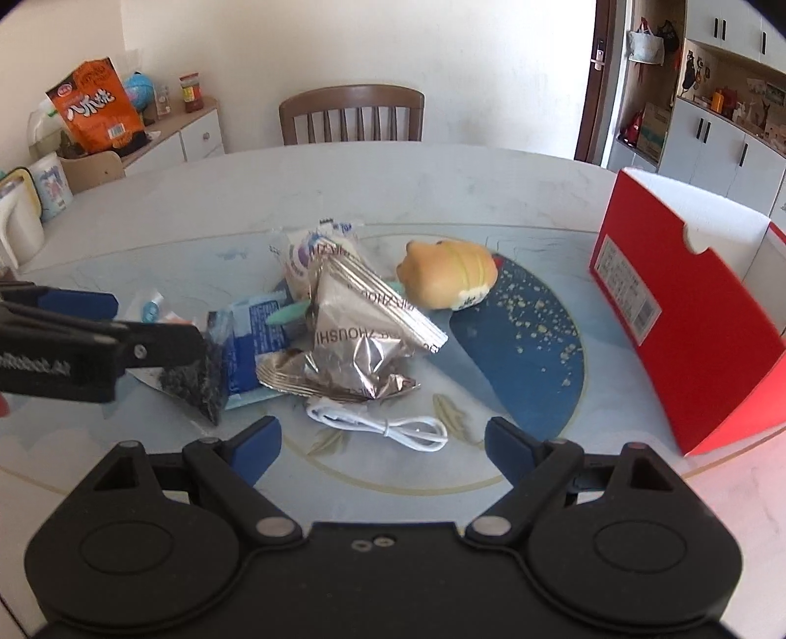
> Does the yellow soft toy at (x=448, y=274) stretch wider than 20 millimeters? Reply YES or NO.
YES.
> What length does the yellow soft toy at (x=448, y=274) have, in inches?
2.8 inches.
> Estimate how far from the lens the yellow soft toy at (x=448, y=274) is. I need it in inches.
9.3 inches.
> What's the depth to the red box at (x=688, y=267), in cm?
17.2 centimeters.
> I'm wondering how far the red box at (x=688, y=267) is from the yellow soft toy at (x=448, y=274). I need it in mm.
167 millimeters.
